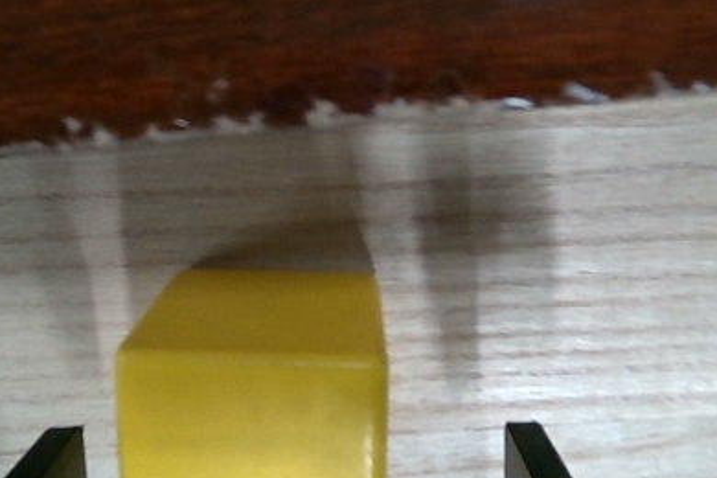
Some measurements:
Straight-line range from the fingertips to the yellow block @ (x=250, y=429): 1.6 in.
